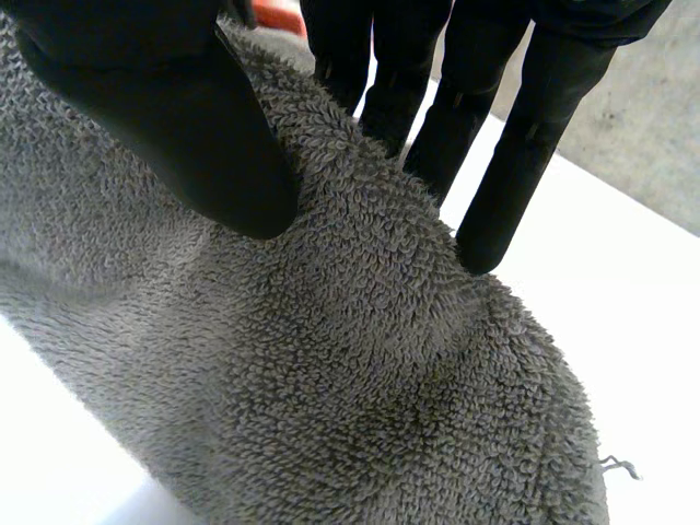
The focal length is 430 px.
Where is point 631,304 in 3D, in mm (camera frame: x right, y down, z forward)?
(228, 36, 341)

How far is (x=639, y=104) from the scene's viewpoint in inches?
22.34

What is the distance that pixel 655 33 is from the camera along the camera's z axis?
0.536 metres

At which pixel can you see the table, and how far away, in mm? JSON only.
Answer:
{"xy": [613, 284], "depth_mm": 357}

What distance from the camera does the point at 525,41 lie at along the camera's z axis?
24.42 inches

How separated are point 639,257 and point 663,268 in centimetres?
2.8

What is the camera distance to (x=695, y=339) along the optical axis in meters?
0.335

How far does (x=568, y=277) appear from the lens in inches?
13.33

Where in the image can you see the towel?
[329, 383]

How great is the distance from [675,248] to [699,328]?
18.7cm

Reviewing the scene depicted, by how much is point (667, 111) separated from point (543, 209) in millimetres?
287

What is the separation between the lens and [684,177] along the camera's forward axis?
0.565m

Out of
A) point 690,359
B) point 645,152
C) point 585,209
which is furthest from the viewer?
point 645,152

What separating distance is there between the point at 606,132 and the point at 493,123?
0.503 ft

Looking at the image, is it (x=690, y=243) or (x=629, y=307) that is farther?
(x=690, y=243)

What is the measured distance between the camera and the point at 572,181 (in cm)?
55.6

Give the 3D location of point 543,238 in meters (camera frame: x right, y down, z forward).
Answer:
(0.172, -0.017, 0.375)

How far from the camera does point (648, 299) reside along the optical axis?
36.1 cm
